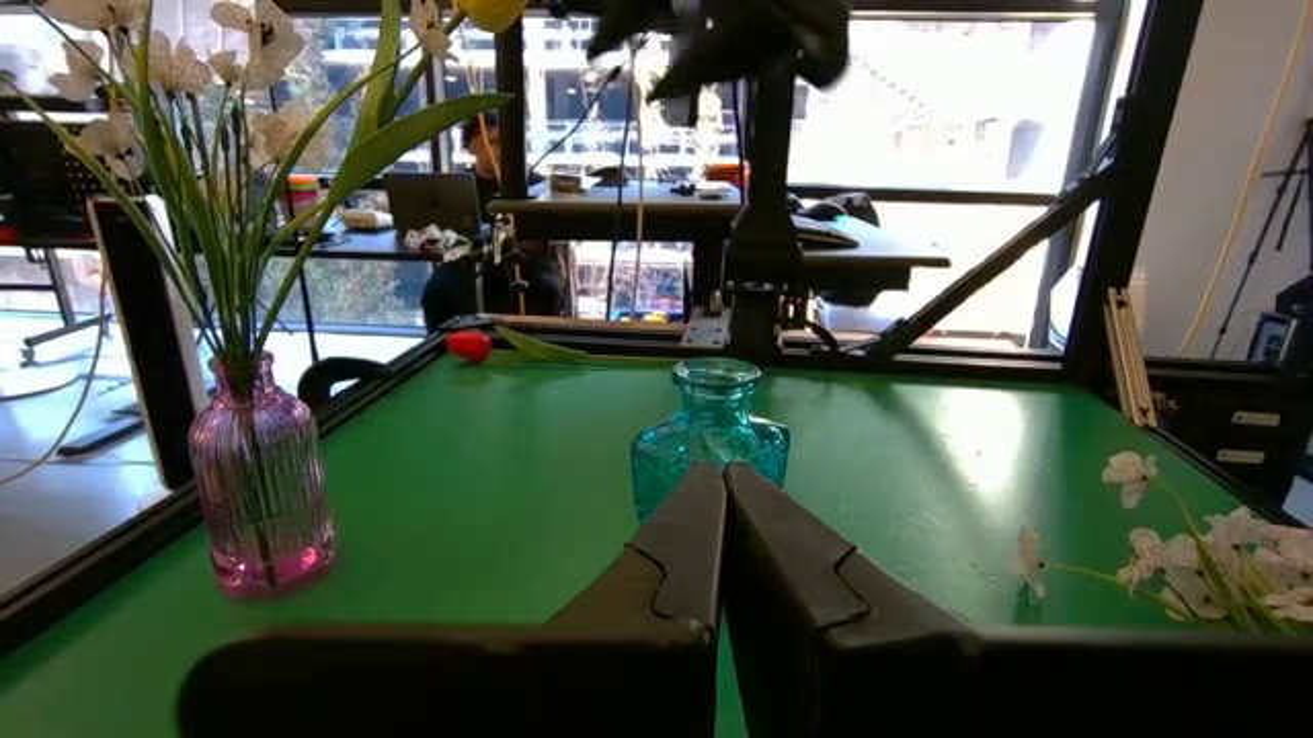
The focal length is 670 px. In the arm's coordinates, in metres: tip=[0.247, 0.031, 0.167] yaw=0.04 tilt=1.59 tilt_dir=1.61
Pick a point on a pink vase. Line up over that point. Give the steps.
Pink vase: at (253, 441)
Going straight down, the gripper lands: below the picture
Gap right in the picture ≈ -0.221 m
Gap up in the picture ≈ 0.217 m
Picture right, in the arm's axes = (cos(yaw), sin(yaw)) = (cos(0.04), sin(0.04)) = (0.999, 0.040)
Picture up, in the arm's axes = (-sin(yaw), cos(yaw)) = (-0.040, 0.999)
Move = gap right × picture right + gap up × picture up = -0.221 × (0.999, 0.040) + 0.217 × (-0.040, 0.999) = (-0.229, 0.208) m
New position = tip + move = (0.247, 0.031) + (-0.229, 0.208) = (0.018, 0.239) m
Length of the move = √((-0.229)² + 0.208²) = 0.309 m
Lined up to begin with (within 0.02 m)? 0.309 ≥ 0.02, so no
